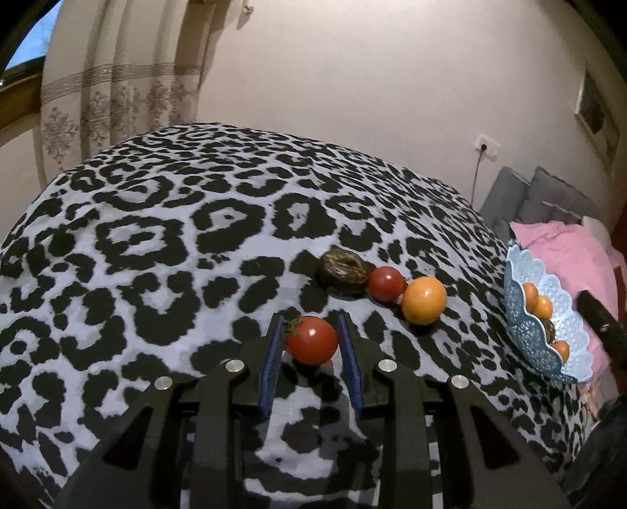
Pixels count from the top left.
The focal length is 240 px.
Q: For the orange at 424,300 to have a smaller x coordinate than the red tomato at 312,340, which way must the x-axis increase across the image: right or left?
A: left
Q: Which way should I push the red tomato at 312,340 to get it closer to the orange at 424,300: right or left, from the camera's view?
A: right
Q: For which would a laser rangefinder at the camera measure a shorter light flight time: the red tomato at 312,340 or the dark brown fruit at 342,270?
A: the red tomato
